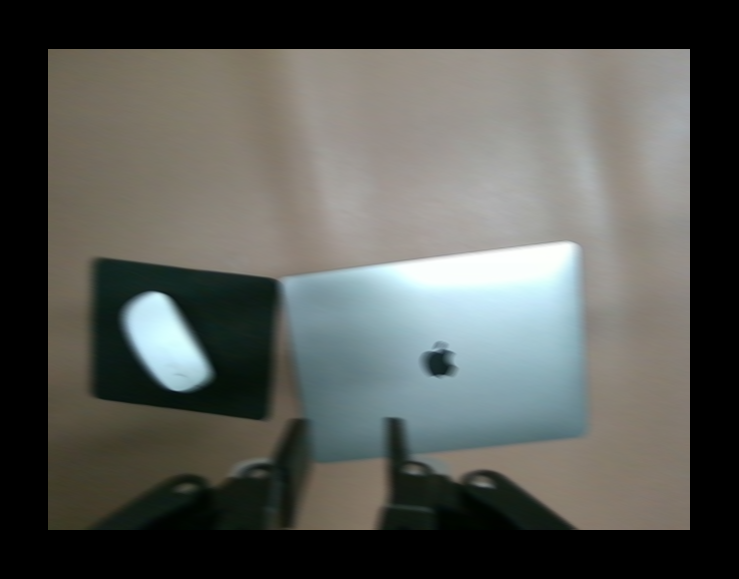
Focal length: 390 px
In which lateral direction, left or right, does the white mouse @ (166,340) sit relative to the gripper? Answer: Left
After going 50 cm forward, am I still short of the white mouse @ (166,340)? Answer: No
